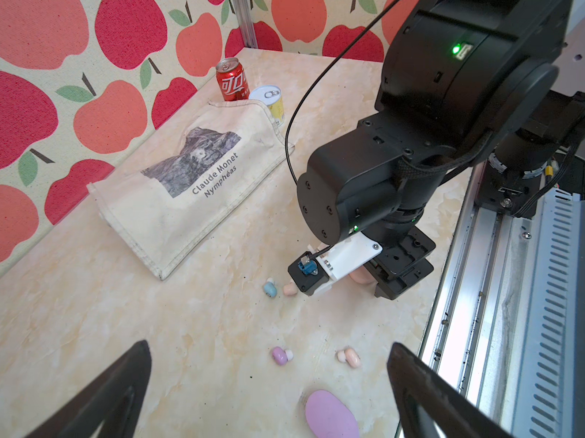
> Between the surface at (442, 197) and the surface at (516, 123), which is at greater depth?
The surface at (442, 197).
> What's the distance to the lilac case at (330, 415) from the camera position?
Approximately 0.284 m.
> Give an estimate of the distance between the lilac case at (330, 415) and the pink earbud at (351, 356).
Approximately 0.064 m.
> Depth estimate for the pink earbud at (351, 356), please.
Approximately 0.319 m.
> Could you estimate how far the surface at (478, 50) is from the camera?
Approximately 0.139 m.
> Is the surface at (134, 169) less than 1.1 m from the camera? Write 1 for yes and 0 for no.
1
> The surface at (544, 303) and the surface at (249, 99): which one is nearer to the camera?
The surface at (544, 303).
